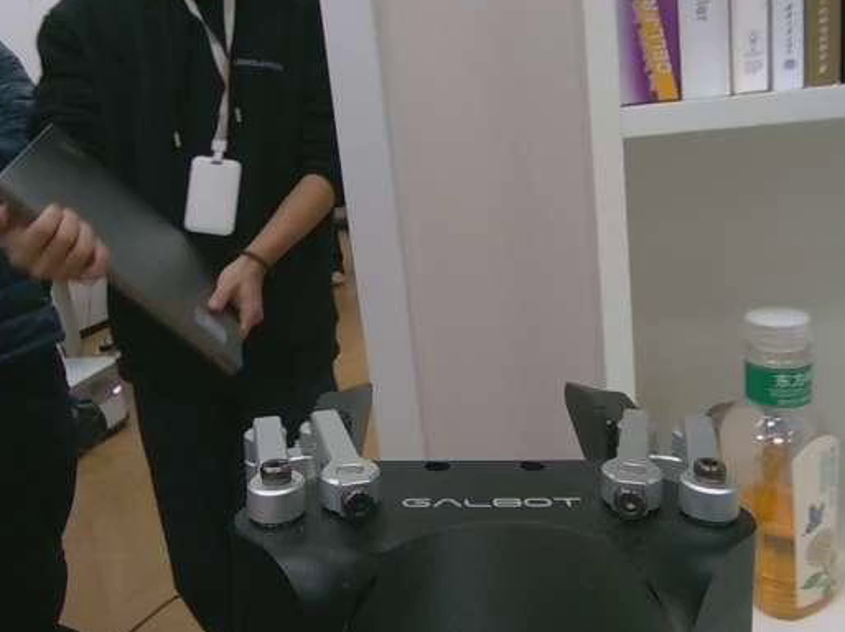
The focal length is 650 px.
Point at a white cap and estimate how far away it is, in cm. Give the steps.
Pixel: (776, 329)
Endpoints: (778, 308), (778, 353)
Apparent span = 353 - 308 = 45 px
Physical span ≈ 3.0 cm
Distance from the camera = focal length * physical span / apparent span = 650 * 3.0 / 45 = 43.3 cm
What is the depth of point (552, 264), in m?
0.651
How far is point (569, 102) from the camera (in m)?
0.615
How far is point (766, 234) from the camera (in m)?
0.601
